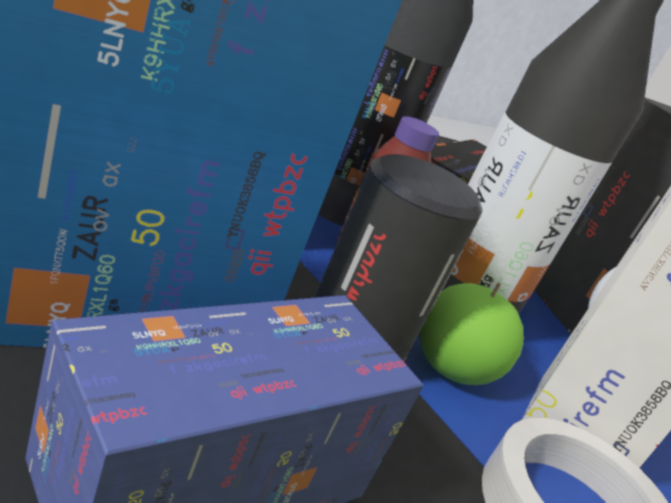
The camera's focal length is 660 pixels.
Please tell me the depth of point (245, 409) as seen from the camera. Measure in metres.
0.229
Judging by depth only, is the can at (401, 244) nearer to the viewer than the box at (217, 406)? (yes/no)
No
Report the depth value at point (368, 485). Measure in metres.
0.321
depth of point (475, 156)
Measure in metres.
0.717
